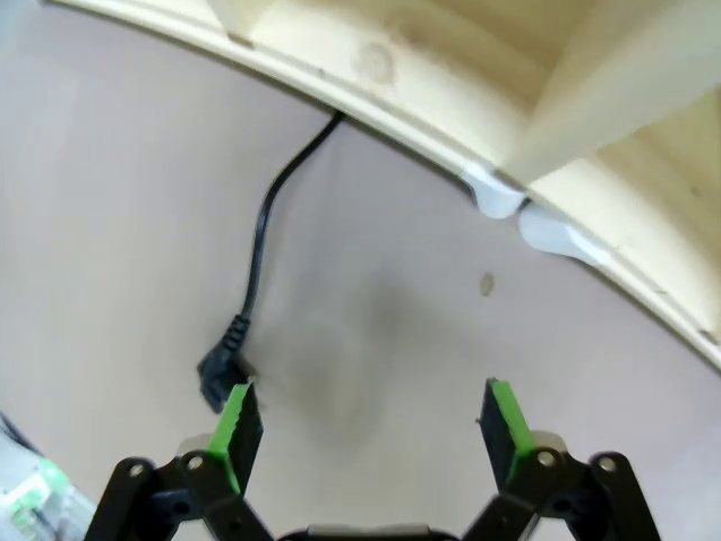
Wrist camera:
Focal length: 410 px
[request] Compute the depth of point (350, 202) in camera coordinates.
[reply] ~28.1 cm
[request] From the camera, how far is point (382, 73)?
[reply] ~21.3 cm
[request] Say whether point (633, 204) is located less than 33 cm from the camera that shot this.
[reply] Yes
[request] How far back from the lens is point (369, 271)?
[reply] ~28.0 cm
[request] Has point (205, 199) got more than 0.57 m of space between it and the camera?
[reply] No
